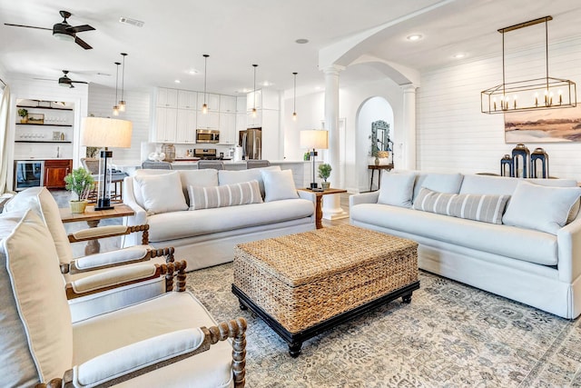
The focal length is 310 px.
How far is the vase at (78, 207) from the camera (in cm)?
260.7
